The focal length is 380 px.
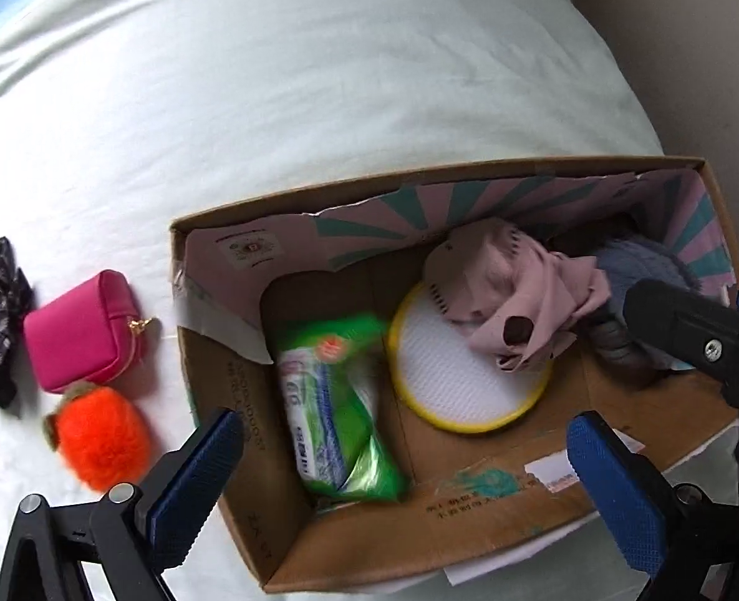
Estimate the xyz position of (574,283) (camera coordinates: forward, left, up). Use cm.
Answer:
(18.2, -10.8, 1.0)

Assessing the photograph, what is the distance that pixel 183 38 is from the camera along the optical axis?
0.901ft

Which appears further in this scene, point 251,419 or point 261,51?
point 261,51

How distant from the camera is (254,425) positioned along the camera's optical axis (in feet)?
0.606

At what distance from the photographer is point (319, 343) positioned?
0.694 ft

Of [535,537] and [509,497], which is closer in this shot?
[535,537]

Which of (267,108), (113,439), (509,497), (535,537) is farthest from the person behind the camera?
(267,108)

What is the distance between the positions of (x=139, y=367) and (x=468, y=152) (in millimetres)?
278

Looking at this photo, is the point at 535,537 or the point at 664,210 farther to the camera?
the point at 664,210

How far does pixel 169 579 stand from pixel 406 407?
0.750 ft

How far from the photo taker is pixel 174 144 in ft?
0.843

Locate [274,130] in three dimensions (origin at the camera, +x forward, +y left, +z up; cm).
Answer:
(26.0, 7.2, 12.6)

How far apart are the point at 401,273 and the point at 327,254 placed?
51 mm

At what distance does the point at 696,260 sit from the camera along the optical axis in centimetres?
18.5

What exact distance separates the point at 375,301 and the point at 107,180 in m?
0.243

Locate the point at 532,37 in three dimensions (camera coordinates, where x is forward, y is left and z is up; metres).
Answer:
(0.287, -0.153, 0.262)

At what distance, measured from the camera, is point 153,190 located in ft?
0.821

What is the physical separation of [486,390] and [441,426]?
0.034 meters

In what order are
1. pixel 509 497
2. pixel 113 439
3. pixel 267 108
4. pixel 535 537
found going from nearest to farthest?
pixel 535 537, pixel 509 497, pixel 113 439, pixel 267 108

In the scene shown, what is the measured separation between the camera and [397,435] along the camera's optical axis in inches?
8.76

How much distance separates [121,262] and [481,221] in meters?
0.249

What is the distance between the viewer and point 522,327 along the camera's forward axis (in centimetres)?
18.3

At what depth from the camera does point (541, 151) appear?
258mm
